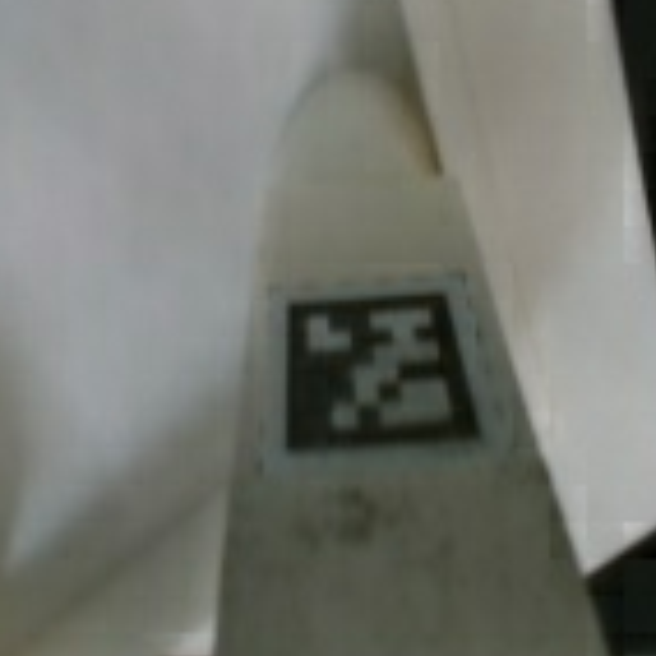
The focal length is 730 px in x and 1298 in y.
Input: So how far away from us is point (418, 103) in this picture?
A: 13.4cm B: 6.5cm
Output: A: 13.4cm
Input: Compare the depth of point (20, 237) and point (593, 25); which is closer to the camera?
A: point (20, 237) B: point (593, 25)
Output: B: point (593, 25)
Input: Please identify which of point (154, 533) and point (348, 43) is nearest the camera.
A: point (154, 533) B: point (348, 43)
Output: B: point (348, 43)
Input: Give me the range from the camera to point (103, 11).
A: 13.6cm B: 6.2cm
Output: A: 13.6cm
Input: what depth is point (196, 247) at
A: 14.8cm B: 9.4cm
Output: A: 14.8cm
